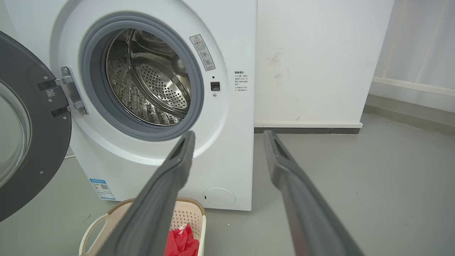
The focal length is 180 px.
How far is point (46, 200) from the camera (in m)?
0.76
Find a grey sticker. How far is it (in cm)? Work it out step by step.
Pixel: (196, 39)
Edges: (194, 36), (211, 69)
Apparent size = √((211 − 194)² + (69 − 36)²) = 37 px
Physical size ≈ 8.1 cm
Distance = focal length × physical size ÷ apparent size = 180 × 8.1 ÷ 37 = 39.4 cm
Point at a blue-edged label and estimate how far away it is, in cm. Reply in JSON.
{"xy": [98, 183], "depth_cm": 66.1}
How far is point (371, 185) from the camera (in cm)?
73.5
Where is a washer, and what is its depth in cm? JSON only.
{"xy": [79, 92], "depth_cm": 49.9}
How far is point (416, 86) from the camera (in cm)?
121.9
